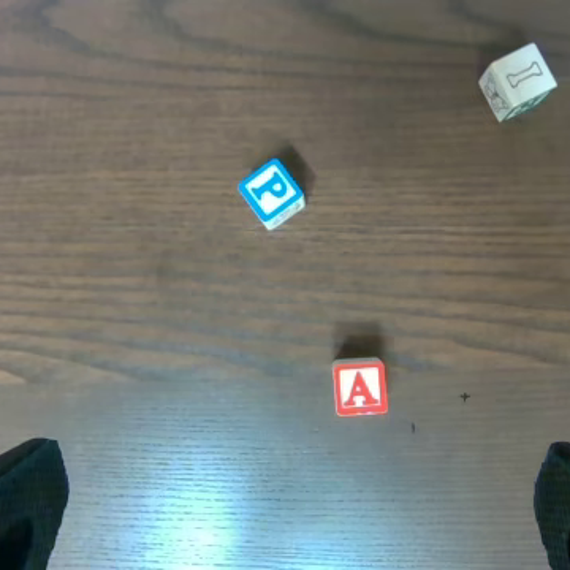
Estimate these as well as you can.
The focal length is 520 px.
closer object to fingertips the cube at [358, 372] vs the block at [516, 81] = the cube
